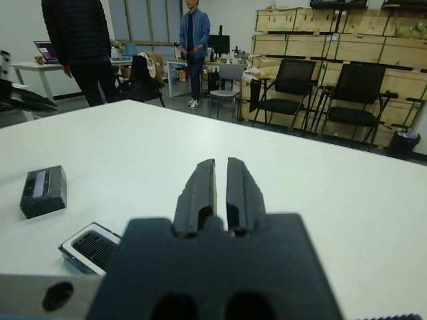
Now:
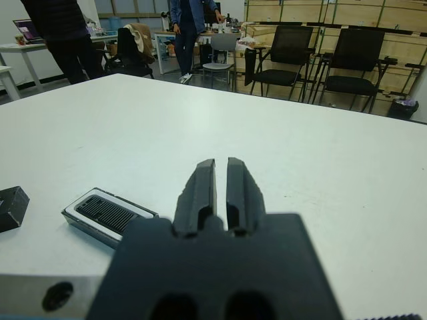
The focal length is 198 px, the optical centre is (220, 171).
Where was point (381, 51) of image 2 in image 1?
[382, 86]
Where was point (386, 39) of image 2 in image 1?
[387, 74]
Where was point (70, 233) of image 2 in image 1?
[64, 269]
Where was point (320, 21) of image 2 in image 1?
[323, 56]
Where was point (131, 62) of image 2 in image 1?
[143, 85]
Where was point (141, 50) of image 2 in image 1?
[153, 75]
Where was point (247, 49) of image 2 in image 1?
[252, 80]
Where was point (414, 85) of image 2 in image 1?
[416, 118]
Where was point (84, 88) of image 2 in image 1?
[97, 112]
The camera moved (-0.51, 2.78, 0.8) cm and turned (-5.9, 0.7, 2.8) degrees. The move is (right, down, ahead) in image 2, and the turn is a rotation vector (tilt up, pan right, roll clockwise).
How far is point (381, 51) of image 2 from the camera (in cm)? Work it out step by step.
In image 1: (382, 86)
Lens distortion: too large to triangulate
Depth by eye ≈ 204.0 cm
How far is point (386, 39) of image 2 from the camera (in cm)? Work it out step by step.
In image 1: (387, 74)
Lens distortion: too large to triangulate
Depth by eye ≈ 197.4 cm
